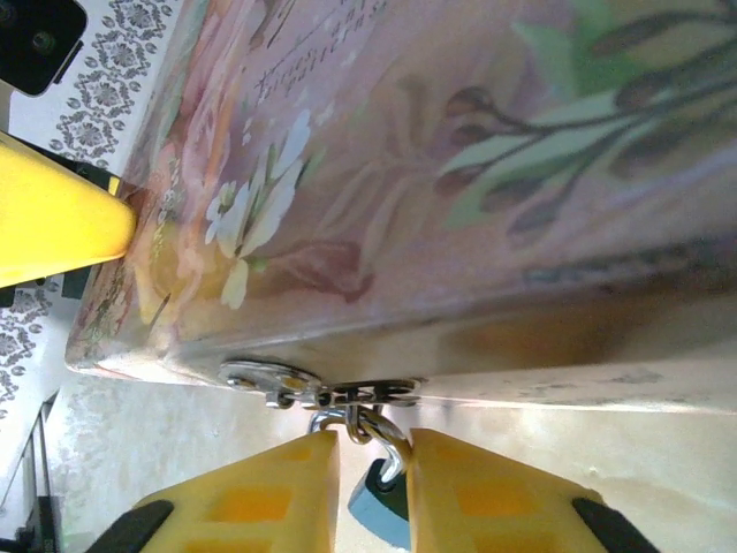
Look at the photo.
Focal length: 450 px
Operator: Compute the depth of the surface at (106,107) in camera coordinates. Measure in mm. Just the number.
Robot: 615
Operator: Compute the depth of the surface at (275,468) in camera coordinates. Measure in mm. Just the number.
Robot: 73
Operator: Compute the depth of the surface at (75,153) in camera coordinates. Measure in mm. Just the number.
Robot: 602
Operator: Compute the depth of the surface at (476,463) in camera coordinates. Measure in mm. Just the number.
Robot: 75
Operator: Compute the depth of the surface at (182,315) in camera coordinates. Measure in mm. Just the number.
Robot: 81
